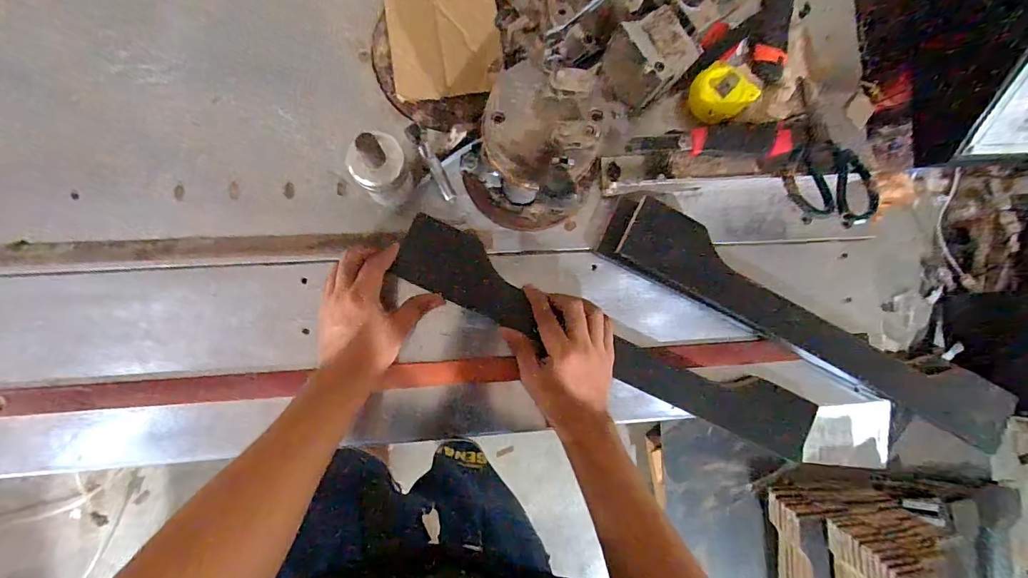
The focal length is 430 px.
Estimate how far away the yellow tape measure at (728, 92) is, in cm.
54.6
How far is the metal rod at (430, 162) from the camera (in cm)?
49.7
